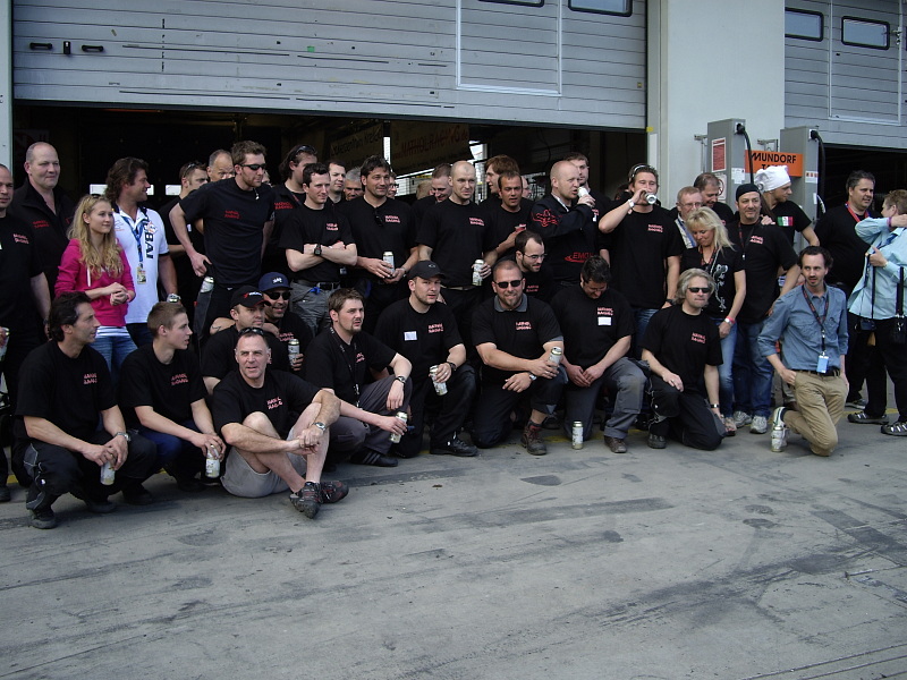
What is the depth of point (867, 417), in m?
7.22
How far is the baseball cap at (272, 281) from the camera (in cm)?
578.0
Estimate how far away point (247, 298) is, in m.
5.38
